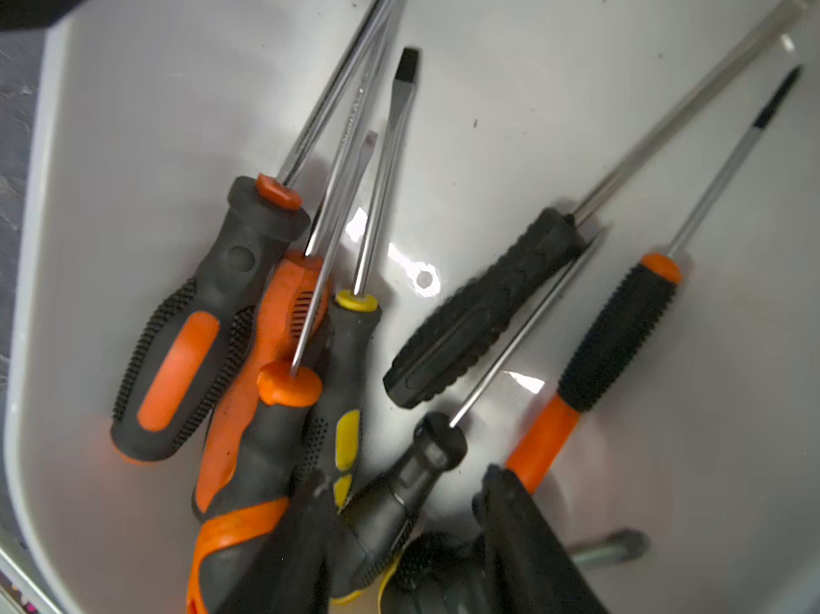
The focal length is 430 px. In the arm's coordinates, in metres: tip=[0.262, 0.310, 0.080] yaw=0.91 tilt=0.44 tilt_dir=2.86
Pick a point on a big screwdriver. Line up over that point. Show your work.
Big screwdriver: pixel (456, 334)
Where the gripper would land: (428, 421)
Gap right in the image: about 0.009 m
Gap up in the image: about 0.028 m
Image right, in the arm's axes = (cos(yaw), sin(yaw)) = (cos(0.91), sin(0.91)) = (0.614, 0.790)
Image up, in the arm's axes = (-sin(yaw), cos(yaw)) = (-0.790, 0.614)
Move = gap right * image right + gap up * image up = 0.009 * (0.614, 0.790) + 0.028 * (-0.790, 0.614) = (-0.017, 0.024) m
New position = tip + move = (0.262, 0.310) + (-0.017, 0.024) = (0.245, 0.334) m
Distance to move = sqrt((-0.017)^2 + 0.024^2) = 0.029 m
Lined up before moving (within 0.02 m)? 0.029 >= 0.02, so no
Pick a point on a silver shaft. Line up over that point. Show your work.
Silver shaft: pixel (583, 260)
Where the gripper would land: (428, 421)
Gap right in the image: about 0.046 m
Gap up in the image: about 0.048 m
Image right, in the arm's axes = (cos(yaw), sin(yaw)) = (cos(0.91), sin(0.91)) = (0.614, 0.790)
Image up, in the arm's axes = (-sin(yaw), cos(yaw)) = (-0.790, 0.614)
Move = gap right * image right + gap up * image up = 0.046 * (0.614, 0.790) + 0.048 * (-0.790, 0.614) = (-0.010, 0.066) m
New position = tip + move = (0.262, 0.310) + (-0.010, 0.066) = (0.252, 0.376) m
Distance to move = sqrt((-0.010)^2 + 0.066^2) = 0.067 m
Lined up before moving (within 0.02 m)? 0.067 >= 0.02, so no
